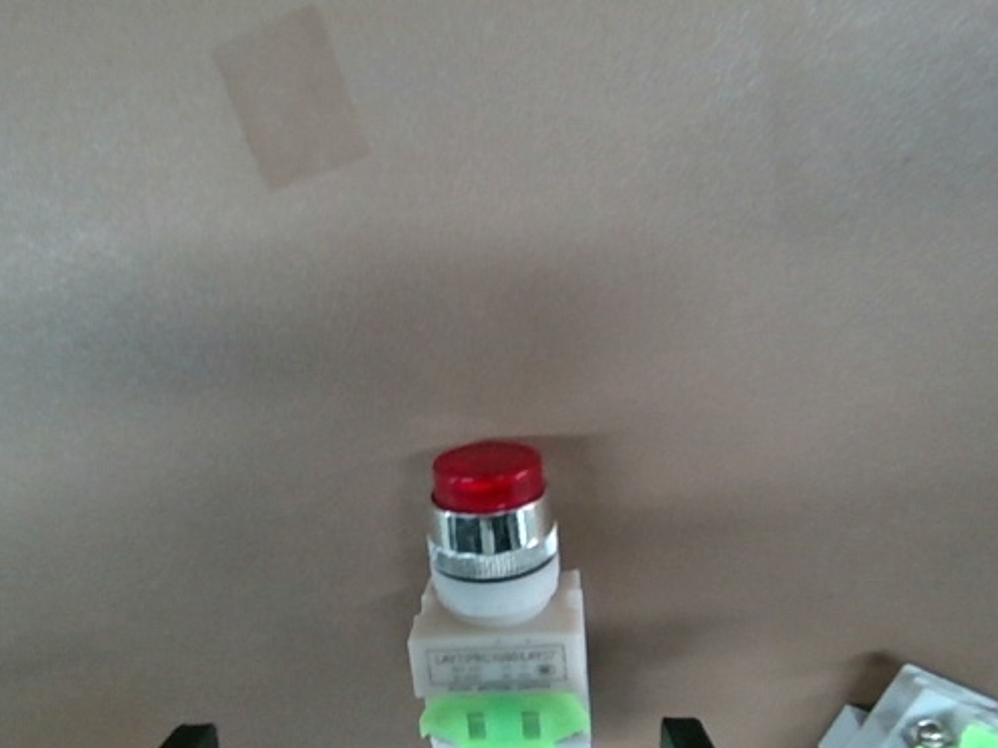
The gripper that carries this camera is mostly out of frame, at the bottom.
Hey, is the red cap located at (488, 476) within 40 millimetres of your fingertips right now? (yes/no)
no
